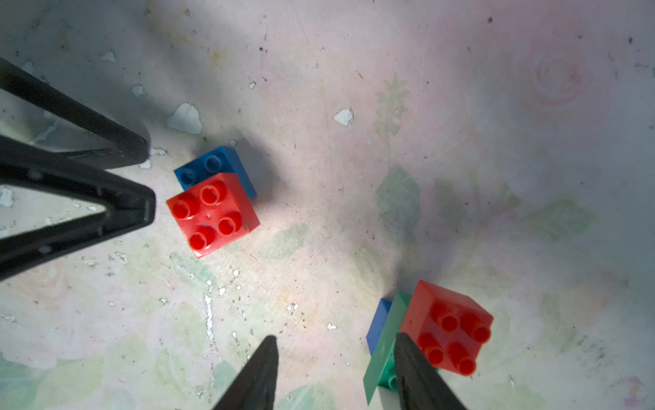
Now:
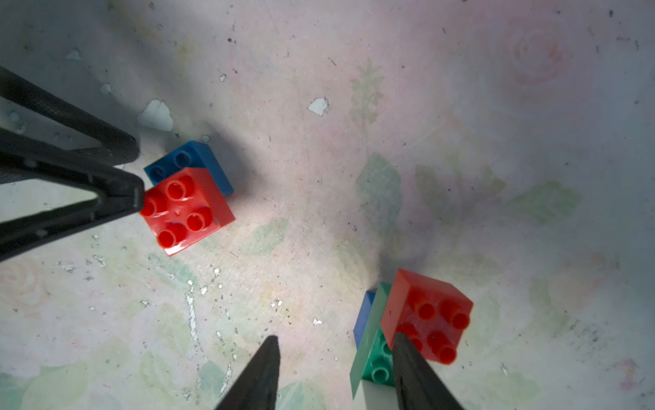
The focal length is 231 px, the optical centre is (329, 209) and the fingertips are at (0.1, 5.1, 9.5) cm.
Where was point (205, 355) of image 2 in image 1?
[220, 355]
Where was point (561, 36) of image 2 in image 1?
[581, 60]
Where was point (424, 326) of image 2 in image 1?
[446, 338]
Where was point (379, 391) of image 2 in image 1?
[392, 397]
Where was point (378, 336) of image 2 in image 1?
[394, 344]
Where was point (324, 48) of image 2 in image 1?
[352, 61]
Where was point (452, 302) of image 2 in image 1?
[474, 315]
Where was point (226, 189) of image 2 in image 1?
[251, 194]
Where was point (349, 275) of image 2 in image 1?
[365, 282]
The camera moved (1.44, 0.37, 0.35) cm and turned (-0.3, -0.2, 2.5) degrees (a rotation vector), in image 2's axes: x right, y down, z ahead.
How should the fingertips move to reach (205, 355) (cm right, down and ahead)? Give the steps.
Same point in image 1: (220, 355)
Lens distortion: small
Without the rotation = (220, 355) rotated by (0.3, 0.2, -2.5) degrees = (228, 358)
Shift in x = 228 - 205 = 23 px
Pixels from centre = 228 - 329 = -101 px
Depth = (focal length * move right - pixels from centre * move ahead) / shift = (231 * 1.44 - (-101) * 0.35) / 23 = (332.64 - (-35.35)) / 23 = 367.99 / 23 = 16.0 cm
Right of the camera ~ -8.6 cm
Down from the camera ~ 9.5 cm
Offset = (right, down, depth) - fingertips = (-8.6, 9.5, 16.0) - (0.1, 5.1, 9.5) = (-8.7, 4.4, 6.5) cm
Between the fingers? no
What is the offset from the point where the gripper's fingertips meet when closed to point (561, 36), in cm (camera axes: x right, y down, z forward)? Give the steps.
Same point in image 1: (581, 60)
Lens distortion: small
Without the rotation = (581, 60) rotated by (0.3, 0.2, -2.5) degrees = (577, 47)
Shift in x = 577 - 561 = 16 px
Pixels from centre = 577 - 329 = 248 px
Depth = (focal length * move right - pixels from centre * move ahead) / shift = (231 * 1.44 - 248 * 0.35) / 16 = (332.64 - 86.8) / 16 = 245.84 / 16 = 15.4 cm
Right of the camera ~ 15.5 cm
Down from the camera ~ -10.9 cm
Offset = (right, down, depth) - fingertips = (15.5, -10.9, 15.4) - (0.1, 5.1, 9.5) = (15.4, -16.0, 5.9) cm
Between the fingers? no
